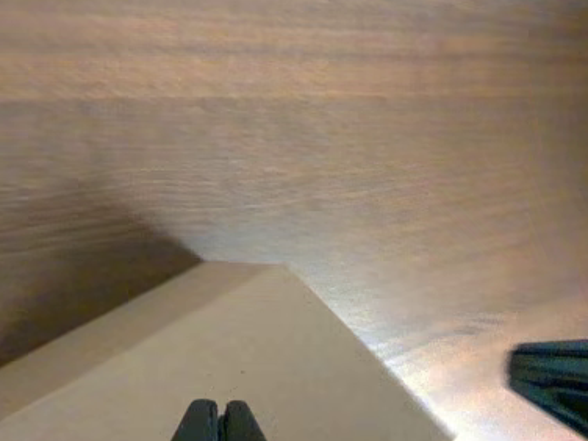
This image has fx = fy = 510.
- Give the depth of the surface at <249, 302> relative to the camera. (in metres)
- about 0.297 m
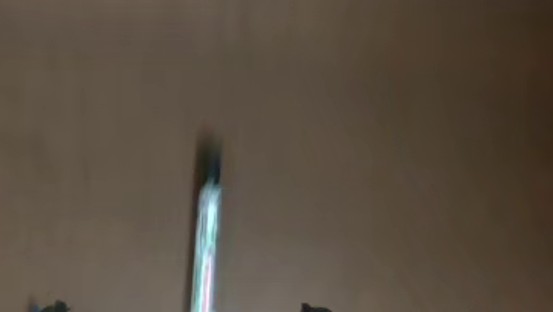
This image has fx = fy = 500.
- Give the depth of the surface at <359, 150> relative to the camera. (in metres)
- about 0.406 m
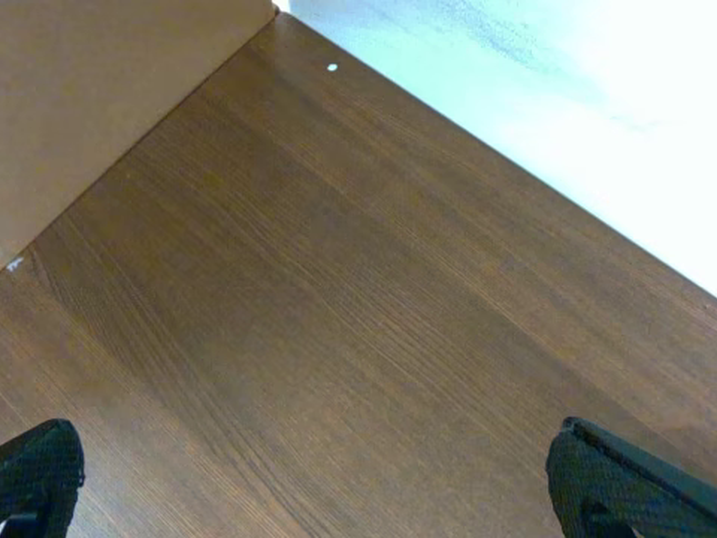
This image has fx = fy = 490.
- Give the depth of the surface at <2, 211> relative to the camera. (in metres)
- about 0.439 m
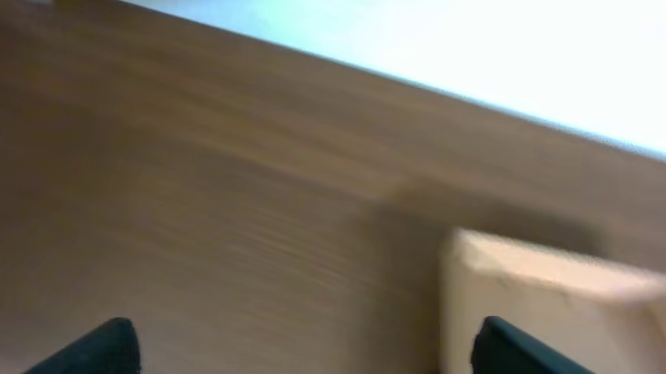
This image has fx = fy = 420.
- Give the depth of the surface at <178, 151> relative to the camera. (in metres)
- about 0.465 m
